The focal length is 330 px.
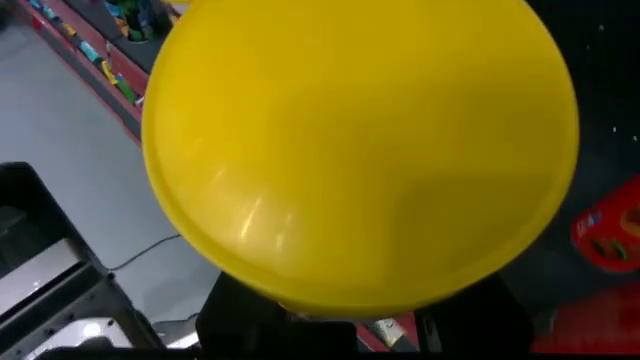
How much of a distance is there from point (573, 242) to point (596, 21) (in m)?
0.22

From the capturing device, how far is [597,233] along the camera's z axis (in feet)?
0.98

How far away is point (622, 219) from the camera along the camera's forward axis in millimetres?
280

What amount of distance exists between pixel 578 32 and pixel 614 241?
8.51 inches

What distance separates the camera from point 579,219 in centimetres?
32.3

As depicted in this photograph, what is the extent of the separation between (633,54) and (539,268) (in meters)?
0.23

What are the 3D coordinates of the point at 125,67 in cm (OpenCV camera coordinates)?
(-33.2, -19.7, 56.2)

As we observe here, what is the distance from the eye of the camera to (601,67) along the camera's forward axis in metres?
0.35

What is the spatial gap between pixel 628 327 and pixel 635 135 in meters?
0.26

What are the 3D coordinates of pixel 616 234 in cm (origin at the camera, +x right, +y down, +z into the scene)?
(26.5, 4.7, 28.6)

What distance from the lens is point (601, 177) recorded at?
384mm

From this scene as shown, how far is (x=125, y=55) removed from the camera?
55.3 centimetres

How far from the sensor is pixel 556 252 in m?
0.34

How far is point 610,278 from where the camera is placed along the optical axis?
0.32 meters

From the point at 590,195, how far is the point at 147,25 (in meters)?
0.69

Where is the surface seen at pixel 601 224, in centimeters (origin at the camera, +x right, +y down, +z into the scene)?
(26.0, 4.0, 29.5)

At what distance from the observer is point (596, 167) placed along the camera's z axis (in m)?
0.39
